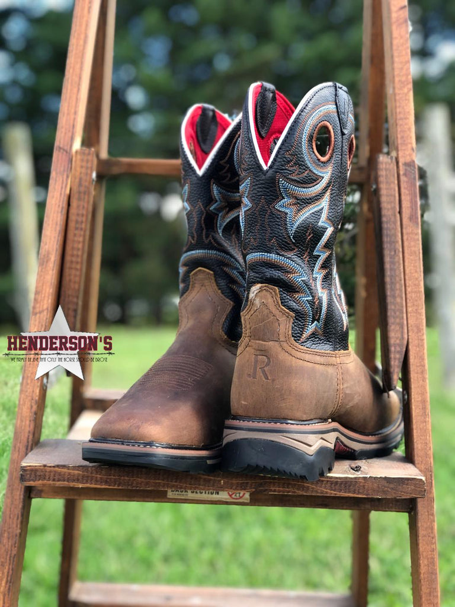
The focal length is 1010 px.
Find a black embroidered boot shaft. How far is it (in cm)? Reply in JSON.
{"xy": [298, 204], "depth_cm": 90.8}
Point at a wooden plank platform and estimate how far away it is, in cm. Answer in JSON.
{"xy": [263, 489], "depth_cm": 88.1}
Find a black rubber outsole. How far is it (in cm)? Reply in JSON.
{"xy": [286, 459], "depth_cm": 85.5}
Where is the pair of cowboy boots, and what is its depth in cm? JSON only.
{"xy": [258, 307], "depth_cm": 90.8}
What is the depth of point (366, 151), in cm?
123.2
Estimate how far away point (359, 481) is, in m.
0.89
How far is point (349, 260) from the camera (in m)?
1.28
